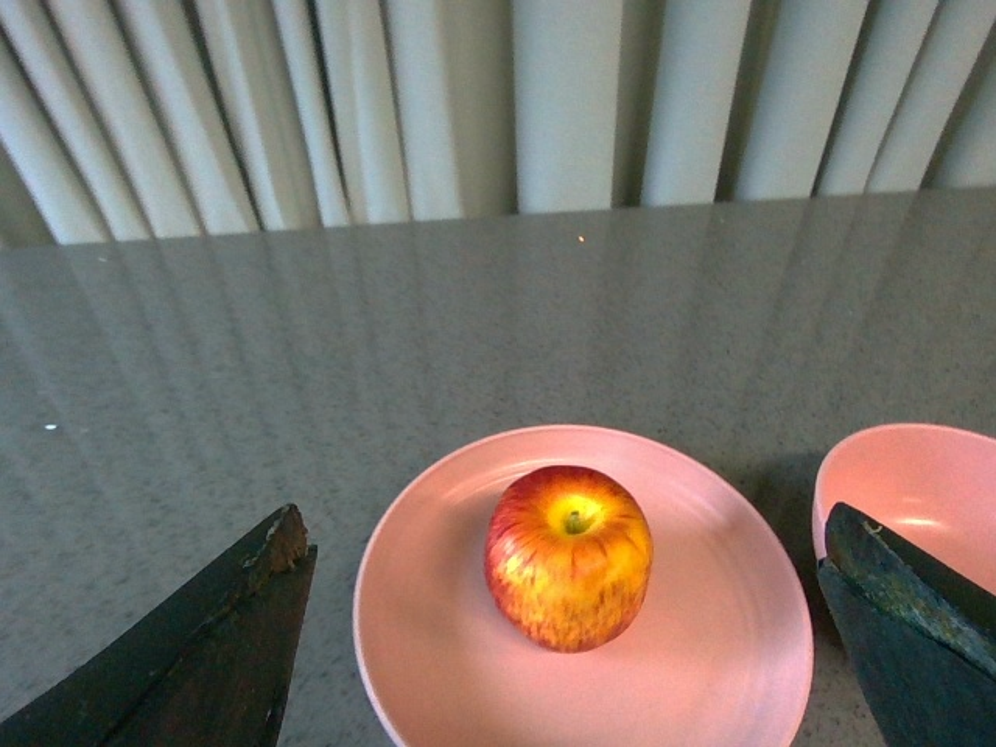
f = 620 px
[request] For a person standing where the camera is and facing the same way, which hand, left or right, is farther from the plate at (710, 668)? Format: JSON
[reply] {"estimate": "left"}
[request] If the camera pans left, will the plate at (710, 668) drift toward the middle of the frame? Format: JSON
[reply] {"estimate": "no"}
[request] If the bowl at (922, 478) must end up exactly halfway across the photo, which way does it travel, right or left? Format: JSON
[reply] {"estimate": "left"}
